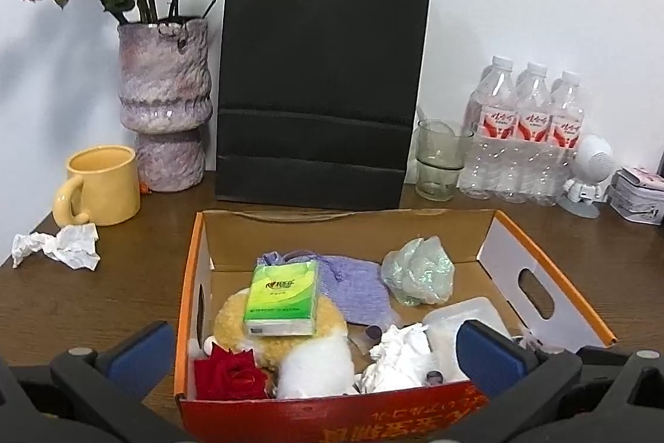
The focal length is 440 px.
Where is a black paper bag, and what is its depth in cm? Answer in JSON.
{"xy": [320, 55], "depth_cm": 52.8}
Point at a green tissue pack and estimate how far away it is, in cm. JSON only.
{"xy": [284, 293], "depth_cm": 31.7}
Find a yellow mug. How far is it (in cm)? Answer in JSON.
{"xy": [100, 186], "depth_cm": 49.5}
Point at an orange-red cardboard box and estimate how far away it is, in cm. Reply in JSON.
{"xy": [491, 253], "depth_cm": 48.4}
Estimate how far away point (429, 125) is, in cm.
68.0
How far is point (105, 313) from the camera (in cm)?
38.4
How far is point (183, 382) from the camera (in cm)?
24.2
